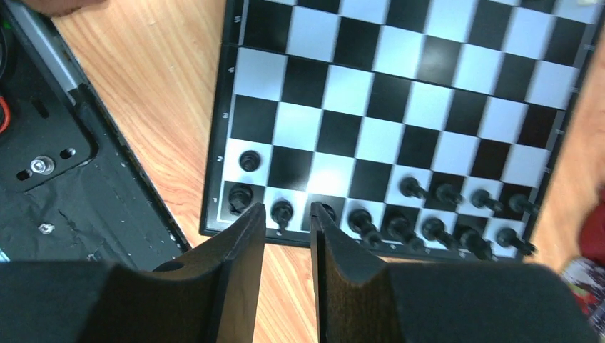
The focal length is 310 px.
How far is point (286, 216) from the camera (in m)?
0.23
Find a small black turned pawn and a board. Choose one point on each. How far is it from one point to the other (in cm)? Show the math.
Small black turned pawn: pixel (362, 226), depth ≈ 23.3 cm
Board: pixel (381, 92), depth ≈ 22.3 cm
Difference in the image plane ≈ 10.0 cm
Depth difference = 23.3 - 22.3 = 1.0 cm
Distance = √(difference in the image plane² + depth difference²) = √(10.0² + 1.0²) = 10.0 cm
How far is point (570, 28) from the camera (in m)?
0.23
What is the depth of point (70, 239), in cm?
23.8
